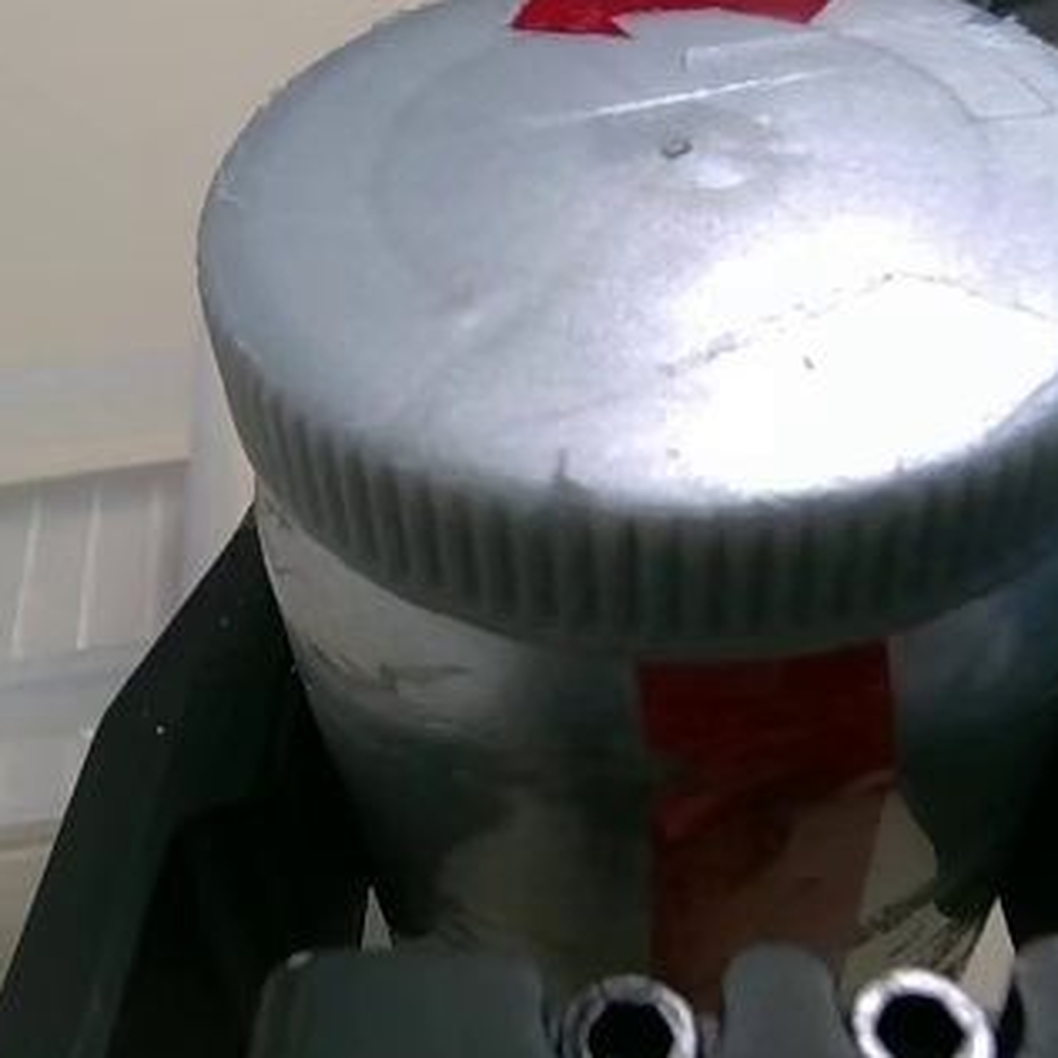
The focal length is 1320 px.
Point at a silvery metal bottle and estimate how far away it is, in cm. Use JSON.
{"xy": [688, 323], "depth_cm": 6.8}
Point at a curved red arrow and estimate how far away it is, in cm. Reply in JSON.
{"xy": [570, 11], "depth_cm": 9.1}
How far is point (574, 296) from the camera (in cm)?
7.0
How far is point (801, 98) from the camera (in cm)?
8.2
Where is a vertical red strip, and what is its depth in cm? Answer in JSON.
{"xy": [778, 748], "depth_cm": 7.0}
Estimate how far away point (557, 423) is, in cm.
6.3
